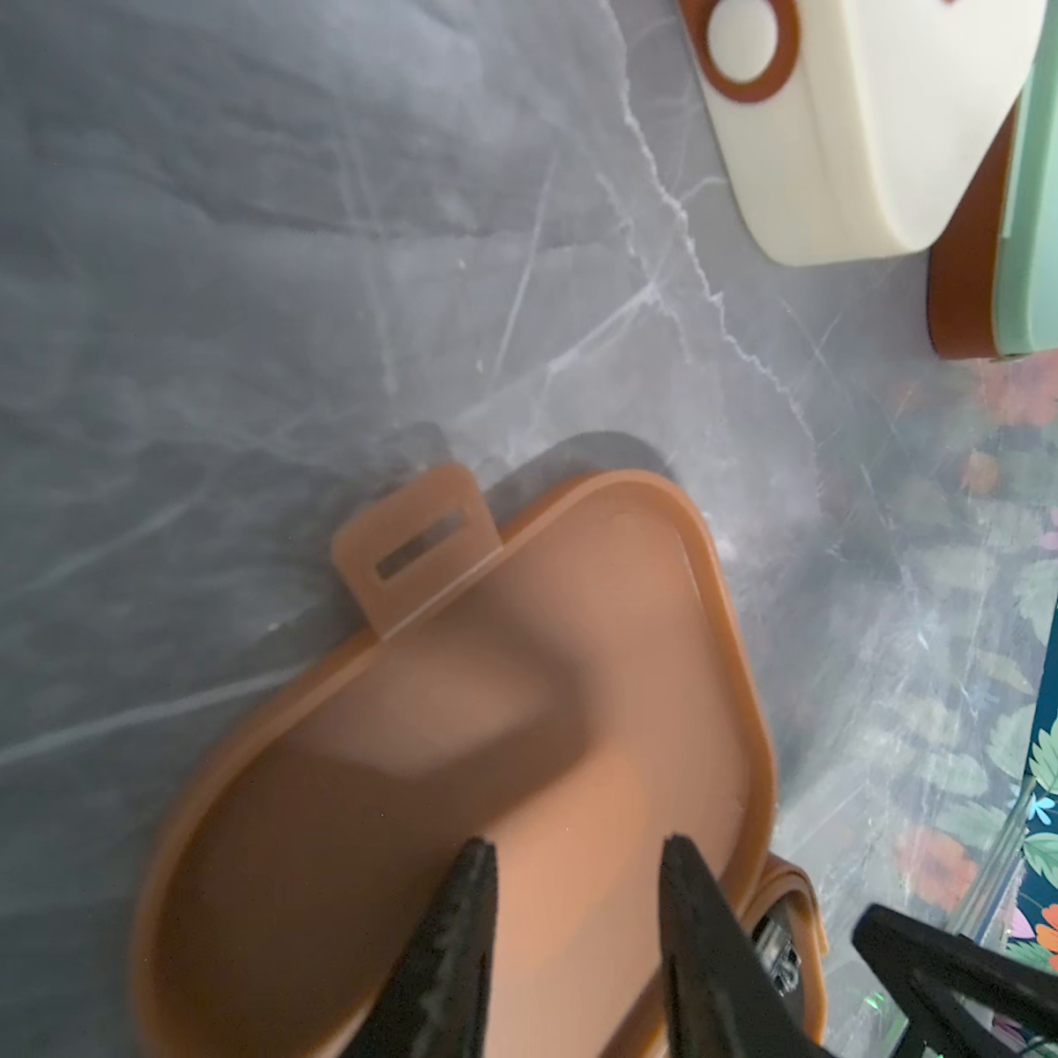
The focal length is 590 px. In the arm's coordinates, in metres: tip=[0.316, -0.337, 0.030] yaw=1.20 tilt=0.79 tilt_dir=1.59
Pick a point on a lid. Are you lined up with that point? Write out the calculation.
Lid: pixel (535, 711)
Where the gripper would land if lowered straight down: (533, 824)
Gap right in the image ~ 0.001 m
Gap up in the image ~ 0.021 m
Image right, in the arm's axes = (cos(yaw), sin(yaw)) = (cos(1.20), sin(1.20)) = (0.362, 0.932)
Image up, in the arm's axes = (-sin(yaw), cos(yaw)) = (-0.932, 0.362)
Move = gap right * image right + gap up * image up = 0.001 * (0.362, 0.932) + 0.021 * (-0.932, 0.362) = (-0.019, 0.009) m
Goal = tip + move = (0.316, -0.337) + (-0.019, 0.009) = (0.297, -0.328) m
Length of the move = sqrt((-0.019)**2 + 0.009**2) = 0.021 m
Lined up (within 0.02 m)? 0.021 >= 0.02, so no
